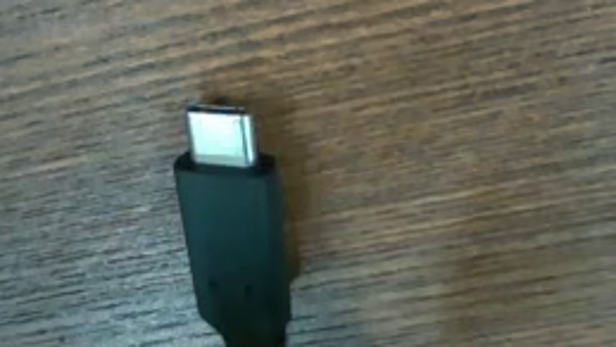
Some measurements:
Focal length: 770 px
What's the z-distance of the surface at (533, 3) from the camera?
8 centimetres

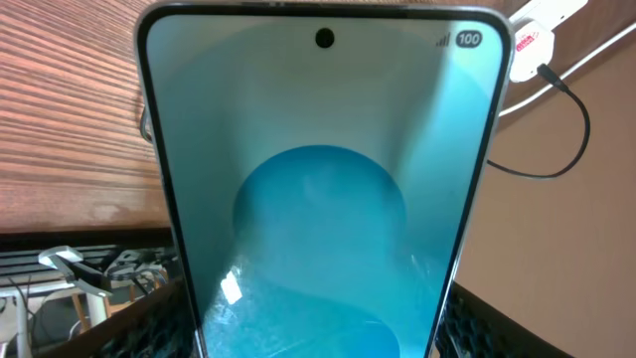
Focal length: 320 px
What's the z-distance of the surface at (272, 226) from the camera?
7 centimetres

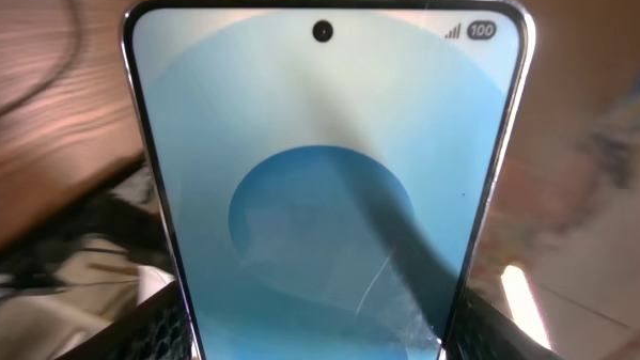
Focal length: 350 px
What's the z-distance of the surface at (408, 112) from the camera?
7 centimetres

